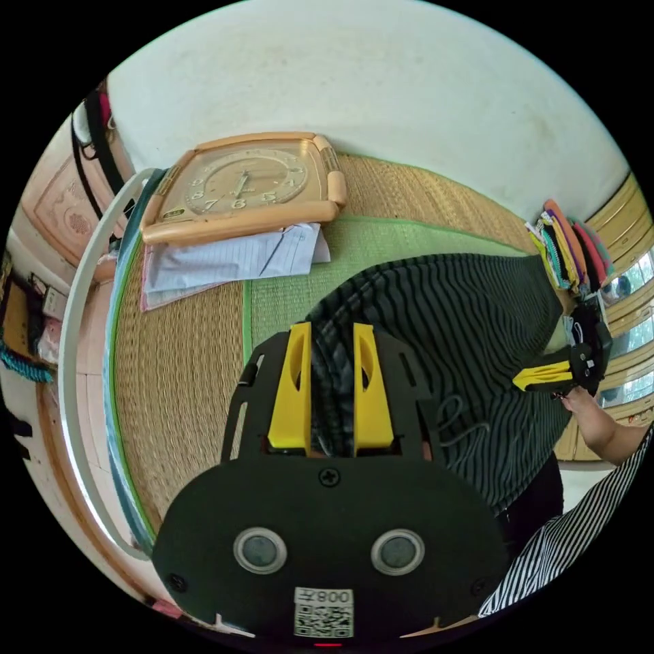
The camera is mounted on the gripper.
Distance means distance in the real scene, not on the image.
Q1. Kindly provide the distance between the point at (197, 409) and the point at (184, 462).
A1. 9.5 centimetres

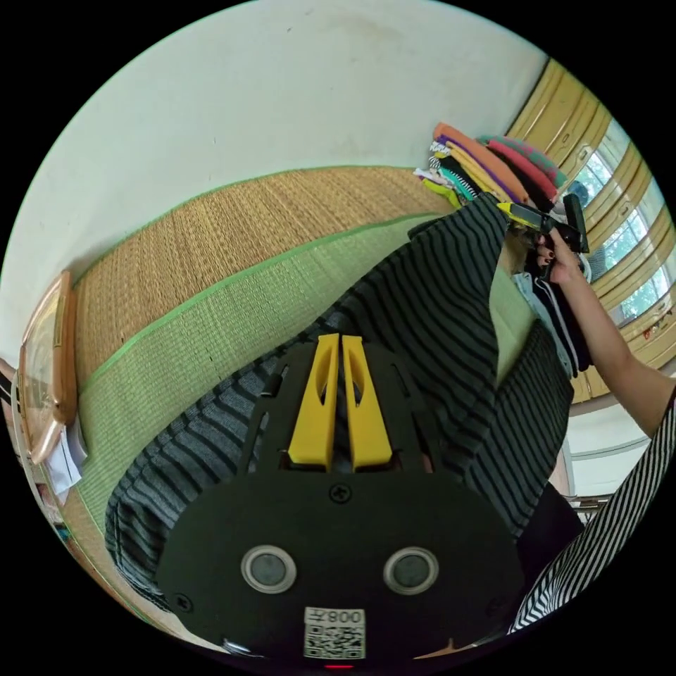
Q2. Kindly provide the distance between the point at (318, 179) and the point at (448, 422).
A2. 59.4 centimetres

